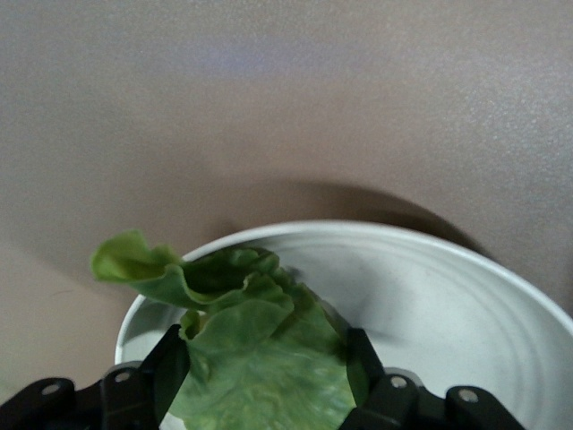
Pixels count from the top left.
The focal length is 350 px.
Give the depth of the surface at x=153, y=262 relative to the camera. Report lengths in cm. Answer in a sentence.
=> The distance between the lens and the surface at x=153, y=262 is 10.7 centimeters.
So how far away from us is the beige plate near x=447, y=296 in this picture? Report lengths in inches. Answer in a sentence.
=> The camera is separated from the beige plate near x=447, y=296 by 5.2 inches.
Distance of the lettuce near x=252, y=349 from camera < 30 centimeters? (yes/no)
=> yes
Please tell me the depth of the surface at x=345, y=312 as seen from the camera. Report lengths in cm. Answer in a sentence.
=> From the lens, the surface at x=345, y=312 is about 14.5 centimeters away.
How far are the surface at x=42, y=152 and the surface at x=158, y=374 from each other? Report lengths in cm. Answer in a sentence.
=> The surface at x=42, y=152 and the surface at x=158, y=374 sit about 10.2 centimeters from each other.
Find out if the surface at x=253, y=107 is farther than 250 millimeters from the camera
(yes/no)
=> no
